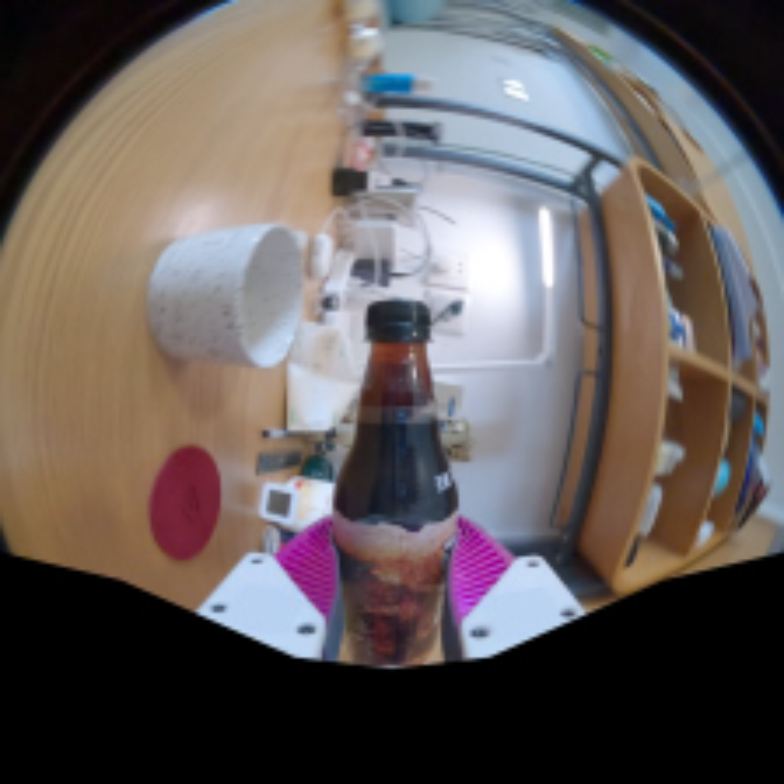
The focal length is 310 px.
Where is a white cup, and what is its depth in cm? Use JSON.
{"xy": [232, 292], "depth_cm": 10.8}
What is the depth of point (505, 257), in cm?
58.7
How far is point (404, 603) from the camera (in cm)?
9.9
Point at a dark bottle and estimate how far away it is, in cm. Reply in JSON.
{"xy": [393, 474], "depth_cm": 9.9}
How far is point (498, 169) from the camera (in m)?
0.554
